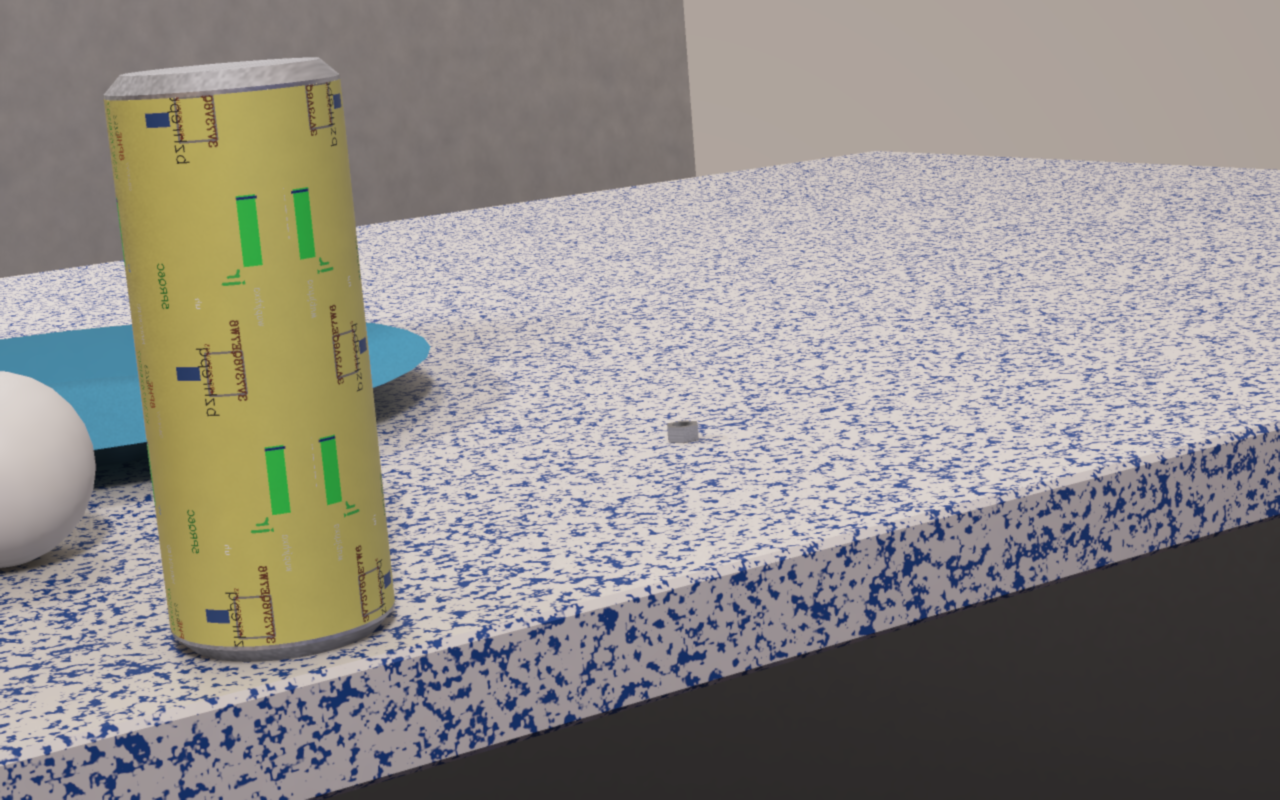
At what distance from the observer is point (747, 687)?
10.947 ft

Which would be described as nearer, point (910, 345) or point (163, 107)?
point (163, 107)

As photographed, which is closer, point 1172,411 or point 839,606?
point 839,606

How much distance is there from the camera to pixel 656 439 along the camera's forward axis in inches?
27.58

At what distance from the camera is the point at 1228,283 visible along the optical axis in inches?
35.70

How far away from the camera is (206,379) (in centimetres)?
48.6

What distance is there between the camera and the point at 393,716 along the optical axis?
0.502m

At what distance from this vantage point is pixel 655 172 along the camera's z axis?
586.0 centimetres

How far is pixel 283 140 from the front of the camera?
48.0 centimetres

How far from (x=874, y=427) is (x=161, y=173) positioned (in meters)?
0.285

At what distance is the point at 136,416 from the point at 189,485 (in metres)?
0.304

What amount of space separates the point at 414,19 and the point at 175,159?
15.383ft

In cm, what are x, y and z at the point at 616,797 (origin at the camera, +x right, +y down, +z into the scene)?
(-3.1, 53.2, 294.1)

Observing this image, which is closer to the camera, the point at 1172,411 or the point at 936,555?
the point at 936,555

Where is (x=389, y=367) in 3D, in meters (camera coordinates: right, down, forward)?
(-0.090, -0.012, 0.785)

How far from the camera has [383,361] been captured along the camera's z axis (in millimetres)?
803

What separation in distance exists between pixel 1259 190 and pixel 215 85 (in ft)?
2.762
